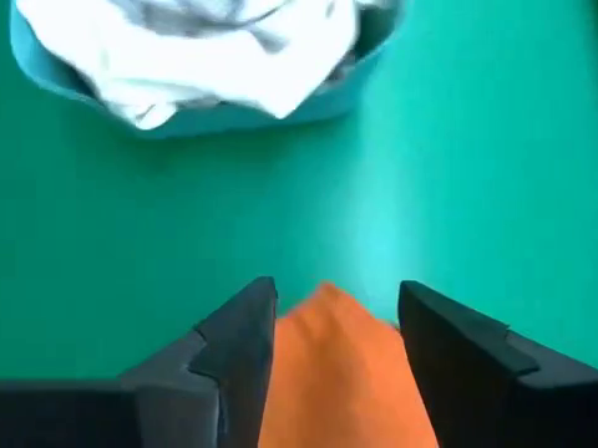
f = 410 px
### The spot at (x=163, y=204) vs the spot at (x=148, y=122): is the first one farther from the camera? Reply YES or NO.
YES

### The spot at (x=163, y=204) is how far from the spot at (x=452, y=347) in centimetres? No need to be exact. Tell me briefly.
Somewhere around 35 cm.

### Tell me whether the spot at (x=484, y=270) is closer to the camera than the spot at (x=452, y=347). Reply YES or NO.
NO

### Let me check the distance from the spot at (x=116, y=270) to the spot at (x=484, y=270). Give it in centimetres. No need to be exact. Tell me briefly.
34 cm

### Let me know the depth of the spot at (x=348, y=140). Give it in centimetres. No need to be exact. Answer in a sentence.
It's about 40 cm away.

